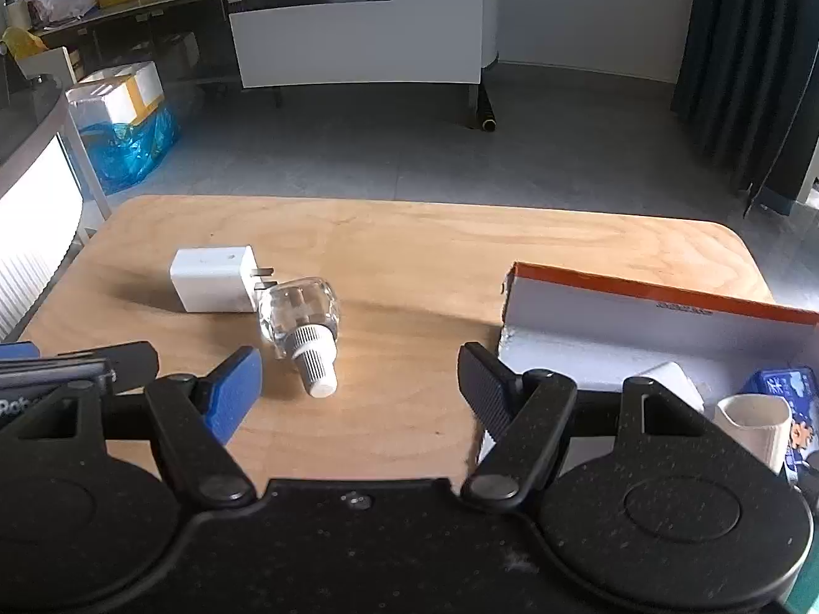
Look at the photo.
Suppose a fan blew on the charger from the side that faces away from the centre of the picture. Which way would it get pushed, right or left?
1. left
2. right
2. right
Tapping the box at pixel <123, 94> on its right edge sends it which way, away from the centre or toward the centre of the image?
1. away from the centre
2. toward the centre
1. away from the centre
